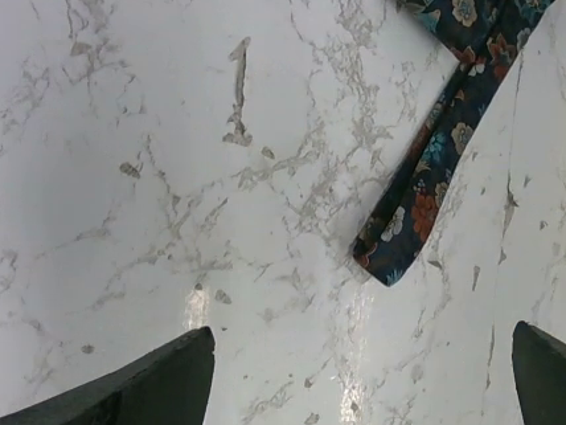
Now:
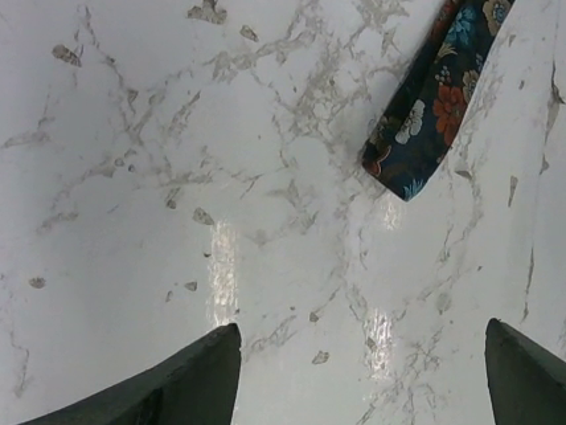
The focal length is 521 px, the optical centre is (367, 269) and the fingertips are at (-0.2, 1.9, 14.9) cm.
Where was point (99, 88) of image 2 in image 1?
[151, 194]
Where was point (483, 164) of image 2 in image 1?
[451, 256]
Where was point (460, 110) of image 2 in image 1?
[433, 214]
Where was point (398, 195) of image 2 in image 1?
[382, 281]
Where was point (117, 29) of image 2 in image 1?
[169, 151]
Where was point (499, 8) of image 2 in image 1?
[464, 133]
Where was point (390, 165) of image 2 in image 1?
[376, 258]
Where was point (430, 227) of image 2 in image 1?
[406, 307]
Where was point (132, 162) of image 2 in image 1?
[171, 252]
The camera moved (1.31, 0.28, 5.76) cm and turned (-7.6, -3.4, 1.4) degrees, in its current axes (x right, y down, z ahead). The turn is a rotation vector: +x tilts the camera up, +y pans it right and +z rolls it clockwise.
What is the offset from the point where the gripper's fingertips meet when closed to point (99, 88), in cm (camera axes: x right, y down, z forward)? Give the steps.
In image 1: (151, 194)
Lens distortion: small
Corrected for the turn = (151, 194) rotated by (7.6, 3.4, -1.4) degrees = (178, 129)
Shift in x = 178 − 99 = 79 px
Pixels from centre = 178 − 367 = -189 px
Depth = (focal length × move right − pixels from centre × move ahead) / shift = (521 × 1.31 − (-189) × 5.76) / 79 = (682.51 − (-1088.64)) / 79 = 1771.15 / 79 = 22.4 cm
Right of the camera ≈ -11.7 cm
Down from the camera ≈ -7.9 cm
Offset = (right, down, depth) − fingertips = (-11.7, -7.9, 22.4) − (-0.2, 1.9, 14.9) = (-11.5, -9.8, 7.5) cm
Between the fingers? no
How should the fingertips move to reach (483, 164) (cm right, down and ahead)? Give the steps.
In image 1: (451, 256)
Lens distortion: small
Corrected for the turn = (451, 256) rotated by (7.6, 3.4, -1.4) degrees = (483, 183)
Shift in y = 183 − 164 = 19 px
Pixels from centre = 183 − 269 = -86 px
Depth = (focal length × move down − pixels from centre × move ahead) / shift = (521 × 0.28 − (-86) × 5.76) / 19 = (145.88 − (-495.36)) / 19 = 641.24 / 19 = 33.7 cm
Right of the camera = (x − centre x) × depth / focal length = (483 − 367) × 33.7 / 521 = 7.5 cm
Down from the camera = (y − centre y) × depth / focal length = (164 − 269) × 33.7 / 521 = -6.8 cm
Offset = (right, down, depth) − fingertips = (7.5, -6.8, 33.7) − (-0.2, 1.9, 14.9) = (7.7, -8.7, 18.8) cm
Between the fingers? no
